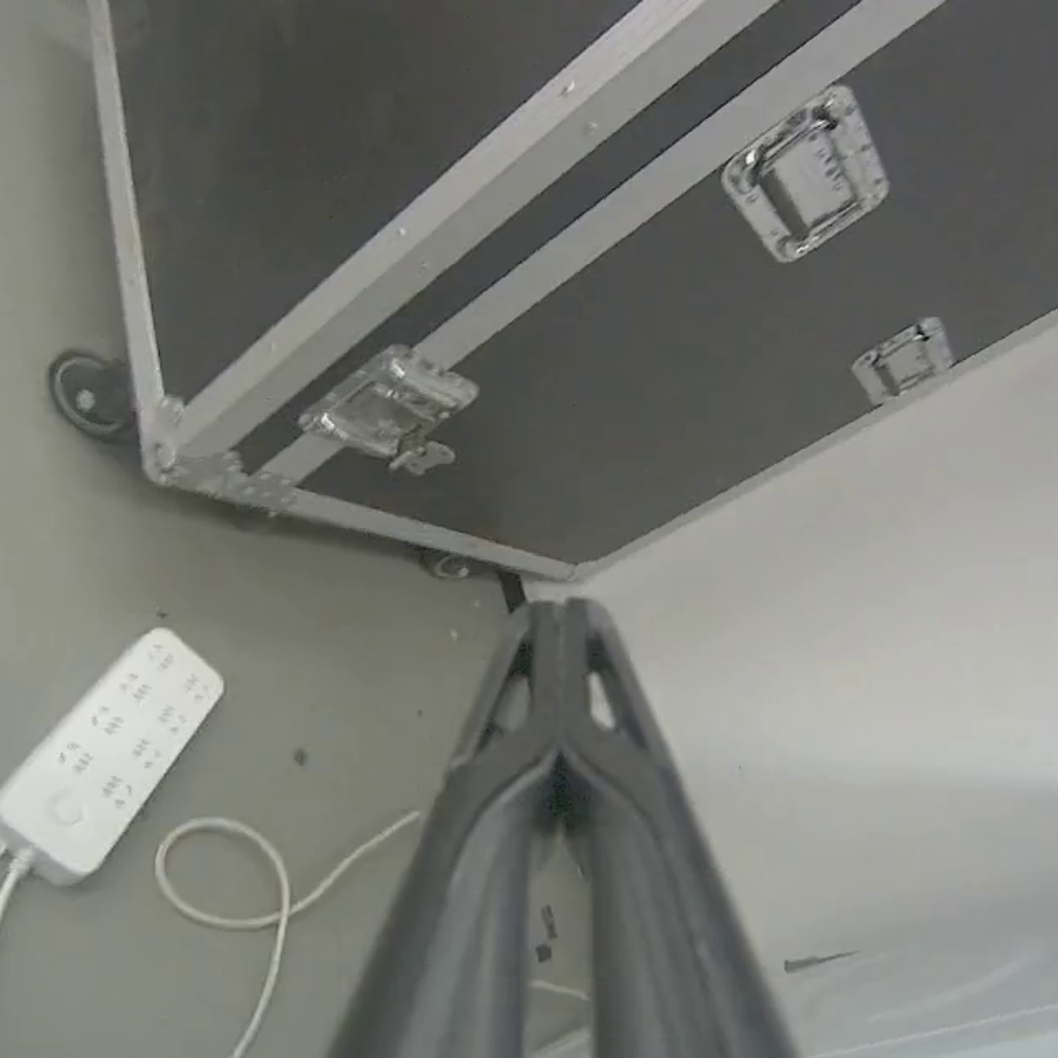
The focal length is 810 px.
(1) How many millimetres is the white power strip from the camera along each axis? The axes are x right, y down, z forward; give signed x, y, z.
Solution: (-416, 194, 642)
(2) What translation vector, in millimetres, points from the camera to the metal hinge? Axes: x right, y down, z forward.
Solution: (-169, -169, 773)
